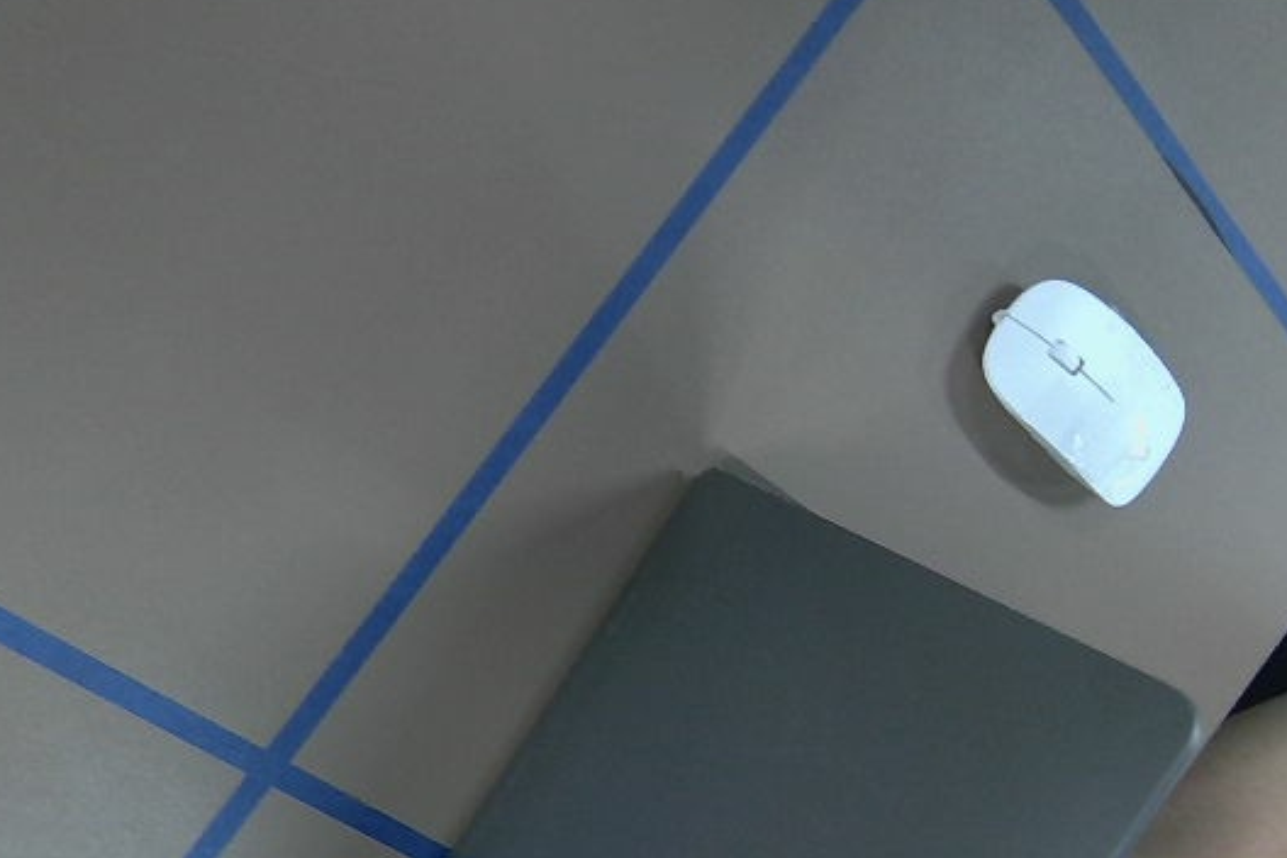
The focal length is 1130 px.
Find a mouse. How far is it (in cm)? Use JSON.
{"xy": [1071, 371], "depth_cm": 44.5}
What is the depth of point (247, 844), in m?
0.39
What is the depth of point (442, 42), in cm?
35.1
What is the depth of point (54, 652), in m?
0.35
